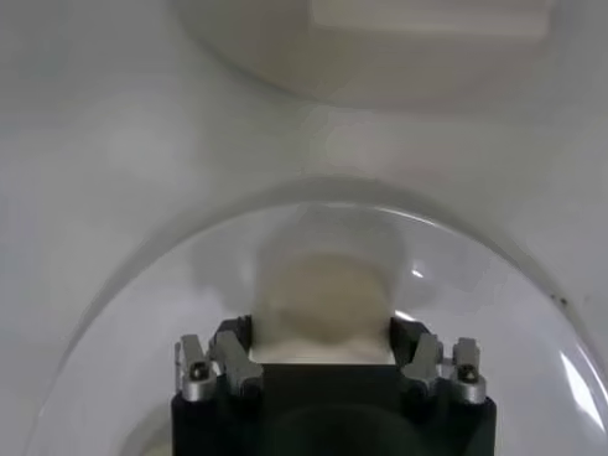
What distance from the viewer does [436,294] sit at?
243 mm

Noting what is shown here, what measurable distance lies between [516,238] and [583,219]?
0.155 ft

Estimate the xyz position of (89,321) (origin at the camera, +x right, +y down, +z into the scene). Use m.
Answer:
(-0.128, 0.056, 0.239)

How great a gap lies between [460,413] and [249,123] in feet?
0.665

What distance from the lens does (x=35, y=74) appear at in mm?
266

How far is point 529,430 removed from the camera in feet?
0.760

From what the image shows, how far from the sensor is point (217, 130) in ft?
0.864

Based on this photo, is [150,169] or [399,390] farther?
[150,169]

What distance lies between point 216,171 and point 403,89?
0.136 meters

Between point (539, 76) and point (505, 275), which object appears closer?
point (505, 275)

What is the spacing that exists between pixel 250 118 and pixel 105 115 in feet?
0.310

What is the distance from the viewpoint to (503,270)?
0.784 ft

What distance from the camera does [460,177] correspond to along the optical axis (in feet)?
0.868

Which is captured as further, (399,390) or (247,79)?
(247,79)

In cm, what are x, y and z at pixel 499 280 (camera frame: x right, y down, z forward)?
(11.5, 3.1, 23.9)

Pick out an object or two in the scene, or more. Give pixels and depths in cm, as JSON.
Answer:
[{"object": "plate", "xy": [172, 298], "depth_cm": 22.9}]

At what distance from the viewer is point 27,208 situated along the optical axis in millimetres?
249

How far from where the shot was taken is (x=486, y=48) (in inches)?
11.05
